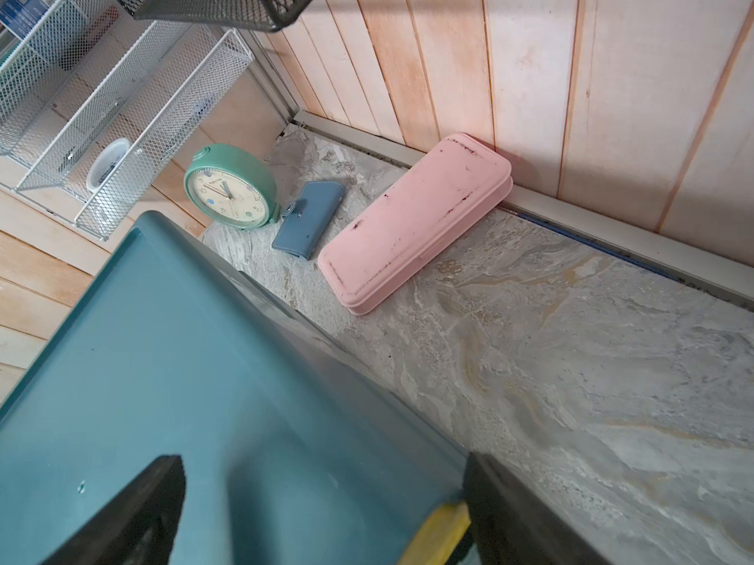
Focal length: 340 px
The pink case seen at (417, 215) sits 29.3 centimeters from the gripper's fingertips.
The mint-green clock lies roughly 43.5 centimeters from the fingertips.
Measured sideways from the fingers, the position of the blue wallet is 2.8 centimeters to the left.
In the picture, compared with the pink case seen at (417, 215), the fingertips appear lower.
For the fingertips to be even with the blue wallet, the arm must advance 38.7 centimeters.
